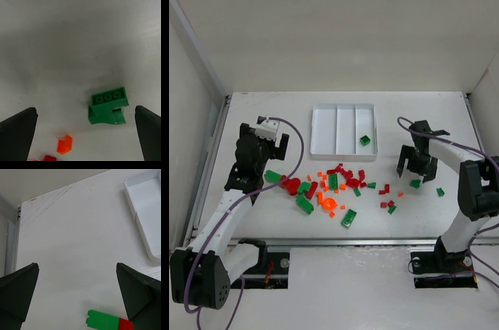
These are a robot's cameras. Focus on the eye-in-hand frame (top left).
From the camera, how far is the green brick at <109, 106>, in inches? 6.1 in
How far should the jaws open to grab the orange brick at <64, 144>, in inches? 0.6 in
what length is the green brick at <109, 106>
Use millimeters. 32 mm
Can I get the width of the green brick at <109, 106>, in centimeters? 1.9 cm
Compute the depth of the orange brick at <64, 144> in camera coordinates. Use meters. 0.204 m
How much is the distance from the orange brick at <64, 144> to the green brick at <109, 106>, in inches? 3.3 in
